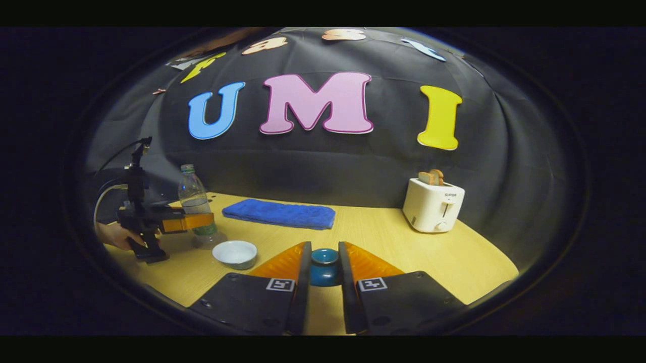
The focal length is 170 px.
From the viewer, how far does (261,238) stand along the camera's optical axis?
379 millimetres

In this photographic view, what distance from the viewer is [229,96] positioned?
0.524 m

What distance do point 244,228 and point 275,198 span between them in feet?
0.814

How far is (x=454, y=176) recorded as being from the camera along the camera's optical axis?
1.627 ft

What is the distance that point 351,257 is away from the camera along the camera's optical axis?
0.110 metres

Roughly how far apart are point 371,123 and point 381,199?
1.058ft

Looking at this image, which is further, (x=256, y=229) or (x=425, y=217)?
(x=256, y=229)

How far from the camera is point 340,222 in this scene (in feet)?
1.616

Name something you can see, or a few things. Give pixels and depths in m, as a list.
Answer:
- folded blue towel [279,214]: 0.513 m
- wooden table [383,242]: 0.367 m
- white toaster [434,205]: 0.346 m
- blue teacup lid [324,258]: 0.118 m
- white teacup [235,253]: 0.266 m

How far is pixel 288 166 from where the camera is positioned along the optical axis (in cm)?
59.4

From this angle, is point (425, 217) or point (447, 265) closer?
point (447, 265)

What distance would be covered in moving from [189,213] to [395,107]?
69.7 cm

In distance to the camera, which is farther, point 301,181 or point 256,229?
point 301,181

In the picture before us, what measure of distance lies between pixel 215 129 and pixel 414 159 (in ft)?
2.727

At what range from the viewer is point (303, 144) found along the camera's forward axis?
558 mm

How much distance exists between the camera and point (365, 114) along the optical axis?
19.48 inches

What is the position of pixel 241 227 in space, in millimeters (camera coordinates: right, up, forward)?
(-248, -144, 424)

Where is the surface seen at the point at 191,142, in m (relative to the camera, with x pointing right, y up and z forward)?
(-0.686, 0.250, 0.595)
